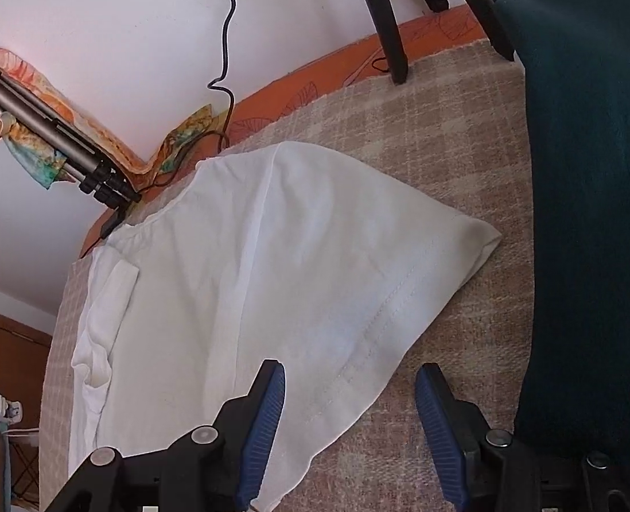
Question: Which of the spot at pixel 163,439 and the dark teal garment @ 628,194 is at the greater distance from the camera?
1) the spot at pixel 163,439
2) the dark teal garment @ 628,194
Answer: 1) the spot at pixel 163,439

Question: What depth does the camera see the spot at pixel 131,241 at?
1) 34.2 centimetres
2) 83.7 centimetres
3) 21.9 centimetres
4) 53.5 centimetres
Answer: 1) 34.2 centimetres

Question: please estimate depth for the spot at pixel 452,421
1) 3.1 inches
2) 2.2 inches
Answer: 1) 3.1 inches

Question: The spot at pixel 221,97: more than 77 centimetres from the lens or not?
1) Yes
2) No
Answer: 2) No

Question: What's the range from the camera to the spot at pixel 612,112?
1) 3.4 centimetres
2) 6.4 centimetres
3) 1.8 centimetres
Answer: 2) 6.4 centimetres

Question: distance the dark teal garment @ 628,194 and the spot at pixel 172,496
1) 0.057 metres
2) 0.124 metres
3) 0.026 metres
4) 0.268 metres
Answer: 2) 0.124 metres

